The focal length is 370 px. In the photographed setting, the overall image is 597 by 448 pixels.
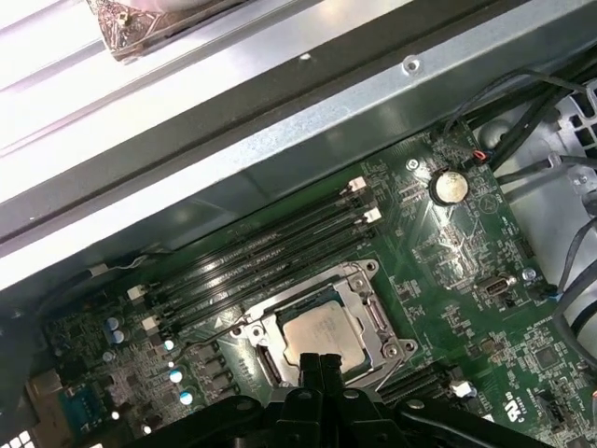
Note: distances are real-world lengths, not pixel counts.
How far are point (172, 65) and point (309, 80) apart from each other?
0.22m

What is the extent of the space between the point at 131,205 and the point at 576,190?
27.7 cm

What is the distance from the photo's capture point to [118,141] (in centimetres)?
26.4

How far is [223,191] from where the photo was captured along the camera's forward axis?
15.2cm

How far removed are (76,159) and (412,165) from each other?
23.4cm

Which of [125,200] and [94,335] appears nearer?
[125,200]

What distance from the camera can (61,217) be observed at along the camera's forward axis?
8.8 centimetres

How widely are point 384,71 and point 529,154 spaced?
21.5cm

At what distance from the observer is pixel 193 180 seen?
3.45 inches

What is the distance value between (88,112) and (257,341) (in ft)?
0.66

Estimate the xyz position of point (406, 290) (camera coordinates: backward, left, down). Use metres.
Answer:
(-0.233, -0.069, 0.039)

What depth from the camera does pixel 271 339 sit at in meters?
0.23

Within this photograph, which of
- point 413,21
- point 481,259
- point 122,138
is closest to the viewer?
point 413,21

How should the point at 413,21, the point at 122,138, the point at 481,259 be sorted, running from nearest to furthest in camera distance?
the point at 413,21 → the point at 481,259 → the point at 122,138

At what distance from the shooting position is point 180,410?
23.3cm

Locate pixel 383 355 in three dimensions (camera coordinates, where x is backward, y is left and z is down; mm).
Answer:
(-226, -54, 78)

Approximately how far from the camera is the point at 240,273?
0.767ft

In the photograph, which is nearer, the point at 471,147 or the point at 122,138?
the point at 471,147

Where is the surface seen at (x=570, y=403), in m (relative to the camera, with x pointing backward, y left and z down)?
(-0.229, -0.171, 0.110)

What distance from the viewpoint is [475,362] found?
231 millimetres

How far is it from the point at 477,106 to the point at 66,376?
30.8 centimetres

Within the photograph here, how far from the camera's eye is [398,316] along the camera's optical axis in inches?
9.16

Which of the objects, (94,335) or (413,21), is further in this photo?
(94,335)
